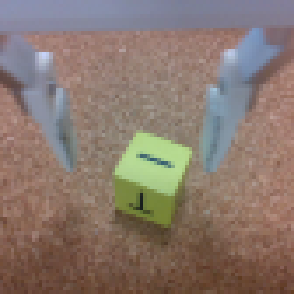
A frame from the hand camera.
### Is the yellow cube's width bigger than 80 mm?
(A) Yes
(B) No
B

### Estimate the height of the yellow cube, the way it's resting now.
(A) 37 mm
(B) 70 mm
A

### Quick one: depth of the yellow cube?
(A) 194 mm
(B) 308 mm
A

